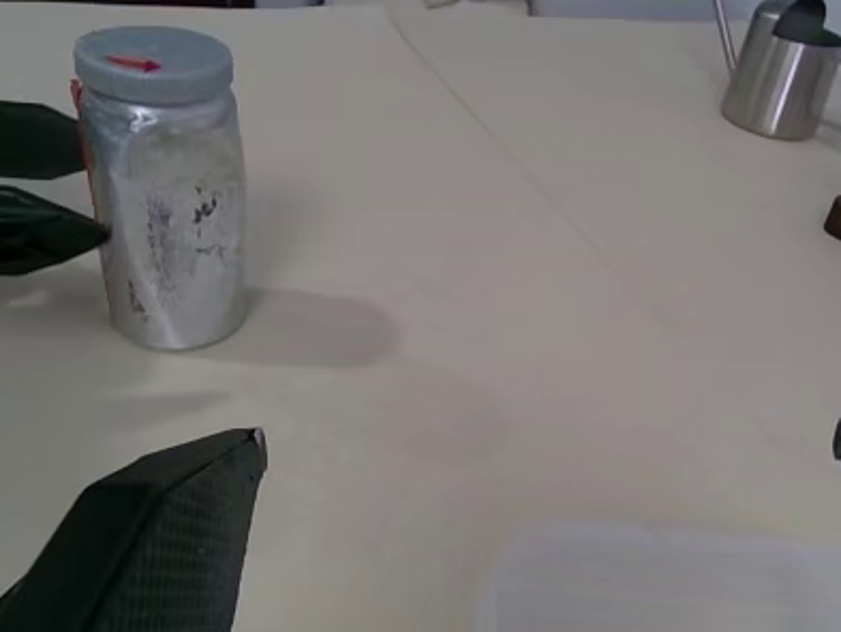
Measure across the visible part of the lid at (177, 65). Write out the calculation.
Real size ≈ 4.8 cm
Endpoints: (75, 65), (232, 65)
Size in pixels = 232 − 75 = 157 px
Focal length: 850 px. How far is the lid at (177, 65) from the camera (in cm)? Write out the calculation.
Distance from the camera = focal length × real size / size in pixels = 850 × 4.8 / 157 = 26.0 cm
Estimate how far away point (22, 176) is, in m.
0.333
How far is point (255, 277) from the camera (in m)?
0.375
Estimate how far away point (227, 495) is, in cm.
8.9
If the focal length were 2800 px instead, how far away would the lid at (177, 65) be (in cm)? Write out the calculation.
Distance from the camera = focal length × real size / size in pixels = 2800 × 4.8 / 157 = 85.6 cm
